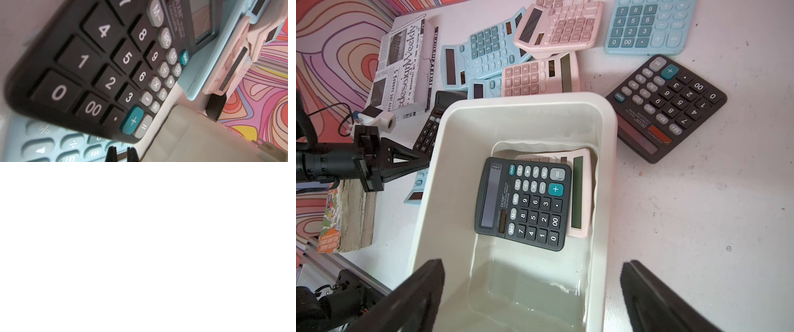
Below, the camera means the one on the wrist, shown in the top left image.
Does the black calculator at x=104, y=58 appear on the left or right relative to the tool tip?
left
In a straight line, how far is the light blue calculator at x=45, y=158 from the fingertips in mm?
58
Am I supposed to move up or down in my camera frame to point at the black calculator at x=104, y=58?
up
